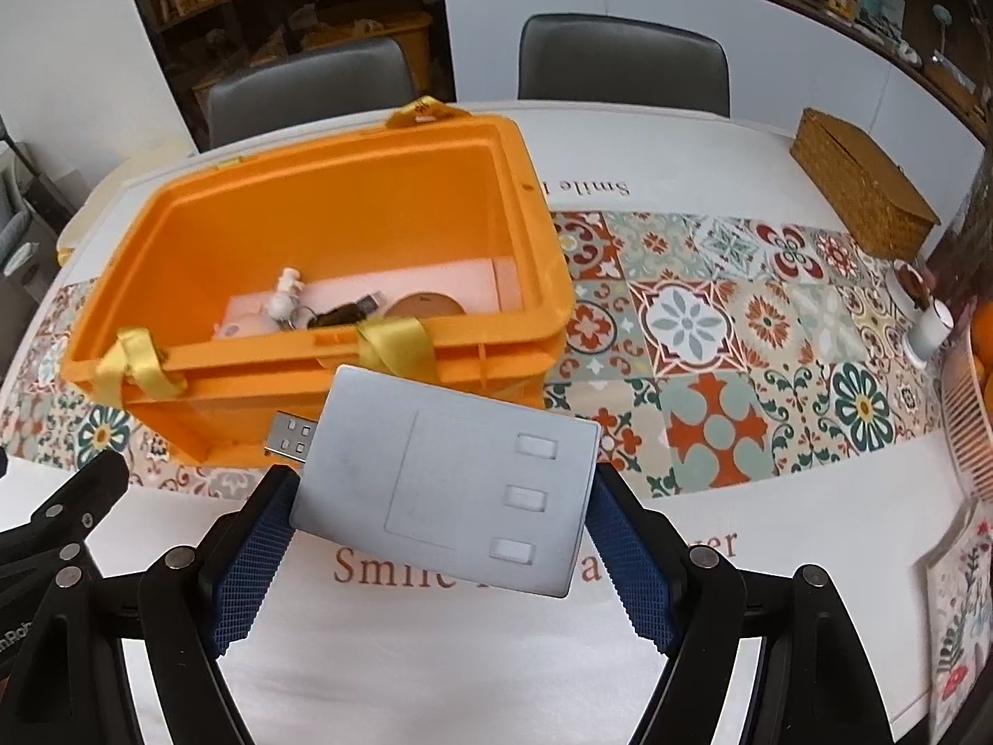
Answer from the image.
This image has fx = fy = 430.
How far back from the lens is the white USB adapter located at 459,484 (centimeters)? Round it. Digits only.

10

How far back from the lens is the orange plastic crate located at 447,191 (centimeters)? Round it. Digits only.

30

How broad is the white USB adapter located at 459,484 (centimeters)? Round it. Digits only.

5

